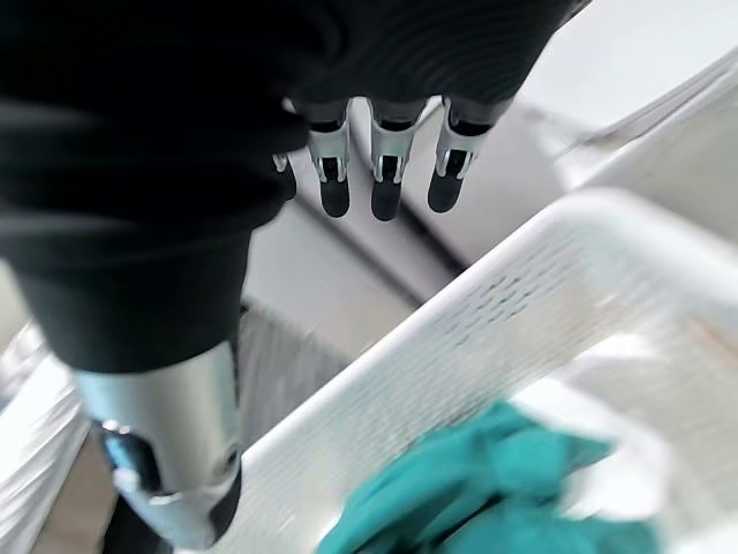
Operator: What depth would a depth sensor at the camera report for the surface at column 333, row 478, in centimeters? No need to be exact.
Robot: It's about 31 centimetres away.
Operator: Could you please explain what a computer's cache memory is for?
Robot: Cache memory keeps frequently used data close to the processor so that it can be accessed more quickly.
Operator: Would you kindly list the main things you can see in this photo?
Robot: I can see a black and silver robotic hand, a white perforated basket, and teal and white fabric-like items inside it.
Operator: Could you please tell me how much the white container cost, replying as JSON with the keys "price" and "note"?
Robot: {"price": null, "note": "The price can't be determined from the photo."}
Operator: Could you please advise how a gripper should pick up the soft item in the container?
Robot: Pinch a raised fold gently and lift it slowly so that it doesn't snag on the container's rim.
